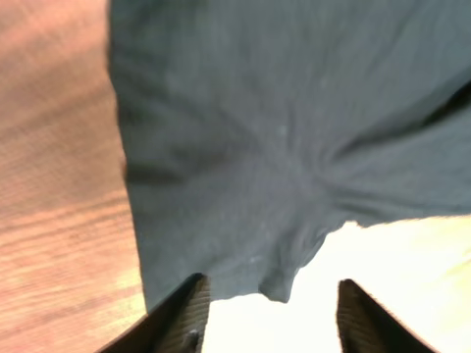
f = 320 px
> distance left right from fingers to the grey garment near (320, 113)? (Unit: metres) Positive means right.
+0.030
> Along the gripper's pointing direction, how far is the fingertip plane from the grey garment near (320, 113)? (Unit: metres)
0.134
